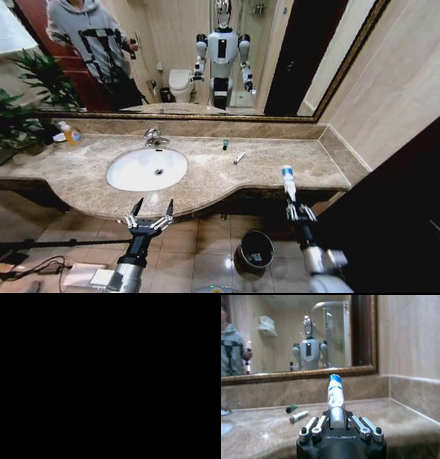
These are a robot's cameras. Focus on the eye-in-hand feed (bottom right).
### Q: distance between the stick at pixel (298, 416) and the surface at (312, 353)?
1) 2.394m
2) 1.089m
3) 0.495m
2)

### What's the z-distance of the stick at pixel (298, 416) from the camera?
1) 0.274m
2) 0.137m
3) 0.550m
3)

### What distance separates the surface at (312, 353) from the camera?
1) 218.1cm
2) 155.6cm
2)

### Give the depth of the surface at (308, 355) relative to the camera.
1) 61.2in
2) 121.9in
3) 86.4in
1)

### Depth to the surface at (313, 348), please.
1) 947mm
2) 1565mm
2)

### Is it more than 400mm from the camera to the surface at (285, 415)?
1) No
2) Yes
2)

